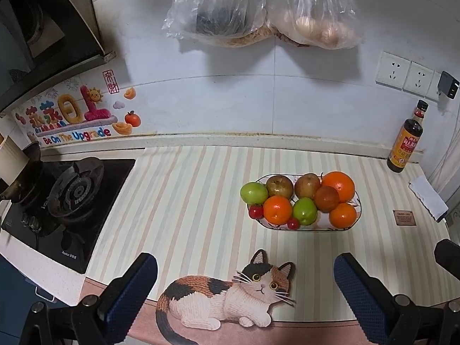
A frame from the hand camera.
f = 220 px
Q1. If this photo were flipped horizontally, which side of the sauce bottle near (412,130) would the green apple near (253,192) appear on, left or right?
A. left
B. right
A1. B

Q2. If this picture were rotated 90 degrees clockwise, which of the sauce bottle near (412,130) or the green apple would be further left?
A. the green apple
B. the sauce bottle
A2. A

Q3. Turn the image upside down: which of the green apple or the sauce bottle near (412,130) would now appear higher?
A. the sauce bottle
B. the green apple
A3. B

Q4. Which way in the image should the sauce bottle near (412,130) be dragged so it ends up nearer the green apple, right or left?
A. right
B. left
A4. B

